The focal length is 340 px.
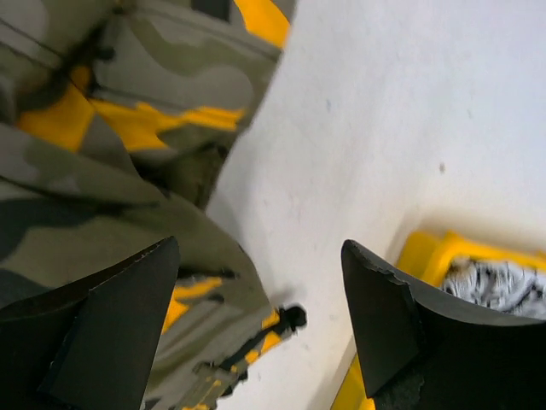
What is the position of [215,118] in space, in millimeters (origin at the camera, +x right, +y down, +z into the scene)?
(-37, -59, 215)

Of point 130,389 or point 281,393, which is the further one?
point 281,393

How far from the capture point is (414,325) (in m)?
0.077

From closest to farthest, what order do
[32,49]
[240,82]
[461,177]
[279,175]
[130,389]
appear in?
[130,389], [32,49], [240,82], [279,175], [461,177]

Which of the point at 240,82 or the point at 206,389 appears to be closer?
the point at 240,82

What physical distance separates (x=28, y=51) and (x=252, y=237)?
20.2 centimetres

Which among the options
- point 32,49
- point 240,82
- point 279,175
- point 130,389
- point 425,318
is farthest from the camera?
point 279,175

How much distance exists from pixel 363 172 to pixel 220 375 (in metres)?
0.228

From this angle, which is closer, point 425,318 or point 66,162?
point 425,318

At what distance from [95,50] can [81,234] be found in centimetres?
10.1

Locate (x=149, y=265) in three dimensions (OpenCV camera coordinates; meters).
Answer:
(-0.043, 0.019, 0.116)

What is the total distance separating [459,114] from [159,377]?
0.351 meters

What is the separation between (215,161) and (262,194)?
0.050m

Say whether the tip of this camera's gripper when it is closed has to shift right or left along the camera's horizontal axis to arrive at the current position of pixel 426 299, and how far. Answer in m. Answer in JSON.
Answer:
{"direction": "right", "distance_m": 0.045}

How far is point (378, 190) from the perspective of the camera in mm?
317

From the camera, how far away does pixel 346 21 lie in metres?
0.254

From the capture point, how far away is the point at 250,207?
286mm

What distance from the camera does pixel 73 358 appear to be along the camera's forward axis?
0.072m

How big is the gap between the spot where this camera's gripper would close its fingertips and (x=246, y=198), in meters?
0.137

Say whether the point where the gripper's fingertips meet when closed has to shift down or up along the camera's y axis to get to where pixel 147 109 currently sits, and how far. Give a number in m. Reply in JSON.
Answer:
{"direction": "up", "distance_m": 0.075}

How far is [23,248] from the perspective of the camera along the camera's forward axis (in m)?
0.166

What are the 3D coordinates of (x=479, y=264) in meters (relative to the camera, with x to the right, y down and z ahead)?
(0.193, 0.051, 0.309)

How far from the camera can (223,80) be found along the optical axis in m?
0.208

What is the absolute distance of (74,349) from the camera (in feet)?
0.236

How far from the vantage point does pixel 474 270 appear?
310 mm

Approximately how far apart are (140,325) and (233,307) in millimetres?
164

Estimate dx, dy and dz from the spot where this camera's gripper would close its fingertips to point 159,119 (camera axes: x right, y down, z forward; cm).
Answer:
(-6.2, -7.1, 4.9)
